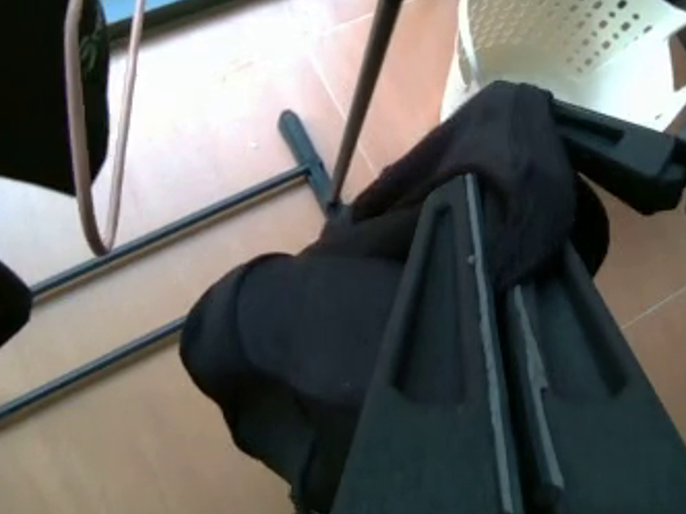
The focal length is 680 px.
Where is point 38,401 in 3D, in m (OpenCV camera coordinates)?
(-0.486, 0.232, 1.168)

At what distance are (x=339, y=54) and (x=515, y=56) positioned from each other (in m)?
0.37

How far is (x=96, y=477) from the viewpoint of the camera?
3.783 feet

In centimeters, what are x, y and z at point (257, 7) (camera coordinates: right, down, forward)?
(-16.8, -50.3, 135.7)

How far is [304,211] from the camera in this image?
1.27m

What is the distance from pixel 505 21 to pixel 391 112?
0.32 metres

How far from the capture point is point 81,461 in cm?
115.7

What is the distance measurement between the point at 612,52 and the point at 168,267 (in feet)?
2.83

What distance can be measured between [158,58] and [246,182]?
298mm

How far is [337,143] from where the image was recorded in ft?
4.30

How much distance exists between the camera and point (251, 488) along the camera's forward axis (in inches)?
45.94

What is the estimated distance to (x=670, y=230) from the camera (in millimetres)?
1332

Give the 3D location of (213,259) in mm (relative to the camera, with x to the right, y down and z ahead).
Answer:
(-225, 1, 1241)

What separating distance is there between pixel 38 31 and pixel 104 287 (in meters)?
0.77

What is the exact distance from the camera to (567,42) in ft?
3.73

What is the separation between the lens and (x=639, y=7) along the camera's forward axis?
1.04 m

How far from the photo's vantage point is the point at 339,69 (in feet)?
4.41

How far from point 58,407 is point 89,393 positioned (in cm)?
5.0
